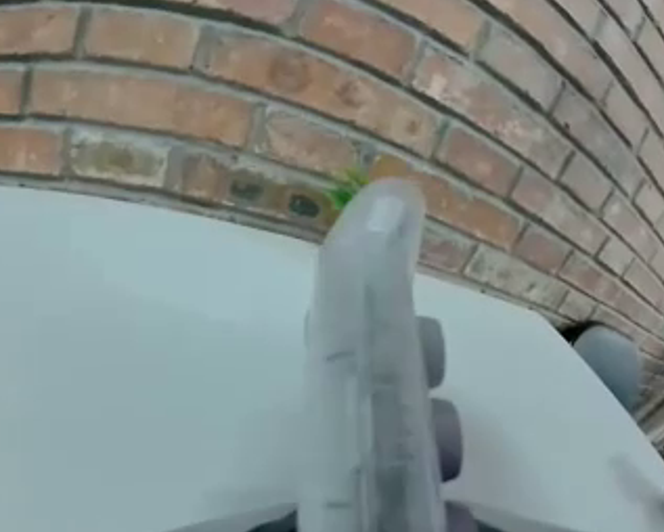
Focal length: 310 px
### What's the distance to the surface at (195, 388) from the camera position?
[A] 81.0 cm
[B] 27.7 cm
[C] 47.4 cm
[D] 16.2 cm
D

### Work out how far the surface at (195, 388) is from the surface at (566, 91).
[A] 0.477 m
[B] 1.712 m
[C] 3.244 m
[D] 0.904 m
A

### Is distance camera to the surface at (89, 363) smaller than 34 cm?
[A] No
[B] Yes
B

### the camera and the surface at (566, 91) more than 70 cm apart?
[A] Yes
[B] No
B

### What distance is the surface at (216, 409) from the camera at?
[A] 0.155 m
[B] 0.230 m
A

